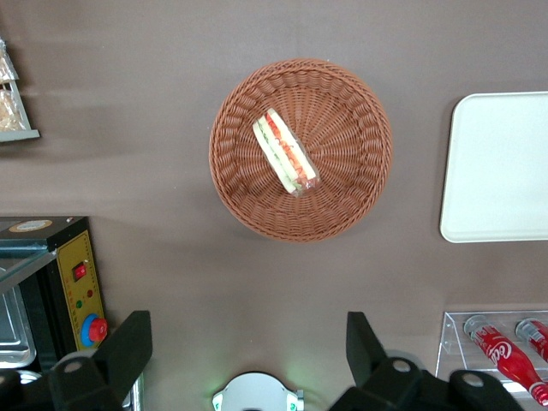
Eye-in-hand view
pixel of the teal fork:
teal fork not found
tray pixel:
505,167
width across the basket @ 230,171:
291 millimeters
